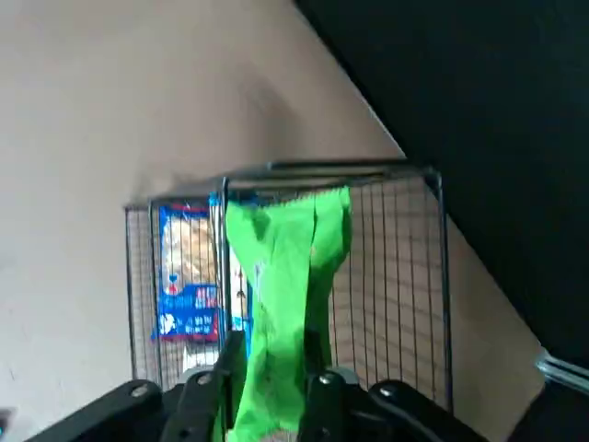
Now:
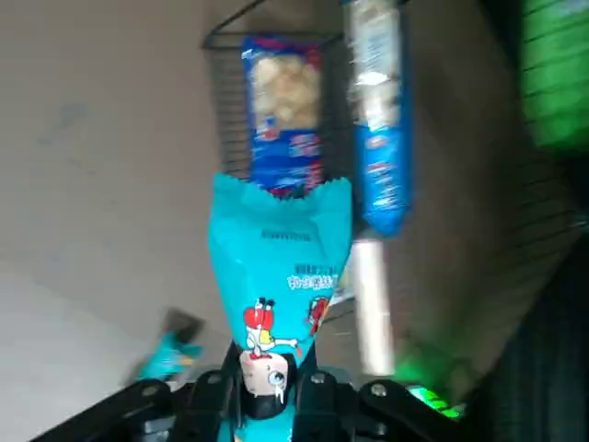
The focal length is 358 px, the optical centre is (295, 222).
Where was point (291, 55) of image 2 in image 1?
[199, 217]
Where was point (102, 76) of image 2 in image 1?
[34, 232]
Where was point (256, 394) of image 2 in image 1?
moved
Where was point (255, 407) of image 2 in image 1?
moved
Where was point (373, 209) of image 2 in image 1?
hidden
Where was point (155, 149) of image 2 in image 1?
[72, 292]
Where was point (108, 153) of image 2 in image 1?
[27, 295]
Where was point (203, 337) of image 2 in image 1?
out of view
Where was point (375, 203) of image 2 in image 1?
hidden
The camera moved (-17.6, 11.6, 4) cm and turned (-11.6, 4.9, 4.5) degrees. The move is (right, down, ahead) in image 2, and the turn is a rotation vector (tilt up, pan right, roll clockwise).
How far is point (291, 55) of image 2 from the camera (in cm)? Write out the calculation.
Same point in image 1: (199, 217)
Lens distortion: small
With the camera's turn undone = (199, 217) rotated by (11.6, -4.9, -4.5) degrees = (160, 151)
Disparity in x = 160 − 291 = -131 px
Pixels from centre = 160 − 295 = -135 px
Depth = (focal length × move right − pixels from centre × move ahead) ÷ disparity = (358 × (-17.6) − (-135) × 4) ÷ (-131) = (-6300.8 − (-540)) ÷ (-131) = -5760.8 ÷ (-131) = 44.0 cm
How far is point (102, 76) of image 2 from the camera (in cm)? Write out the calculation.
Same point in image 1: (34, 232)
Lens distortion: small
With the camera's turn undone = (34, 232) rotated by (11.6, -4.9, -4.5) degrees = (-20, 181)
Disparity in x = -20 − 102 = -122 px
Pixels from centre = -20 − 295 = -315 px
Depth = (focal length × move right − pixels from centre × move ahead) ÷ disparity = (358 × (-17.6) − (-315) × 4) ÷ (-122) = (-6300.8 − (-1260)) ÷ (-122) = -5040.8 ÷ (-122) = 41.3 cm
